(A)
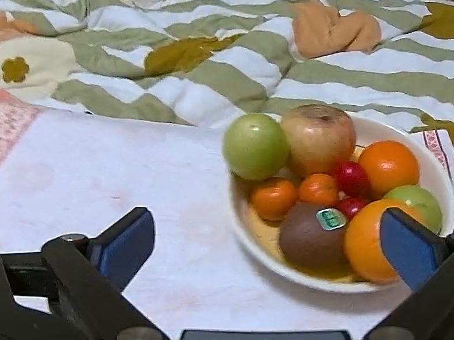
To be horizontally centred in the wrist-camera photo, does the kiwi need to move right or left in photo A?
Left.

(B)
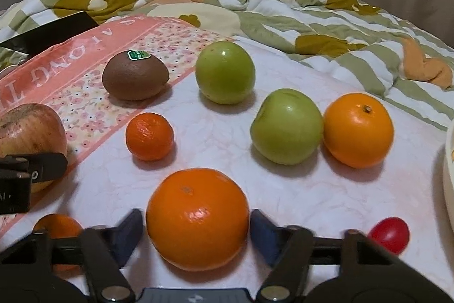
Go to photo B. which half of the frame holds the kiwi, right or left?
Left.

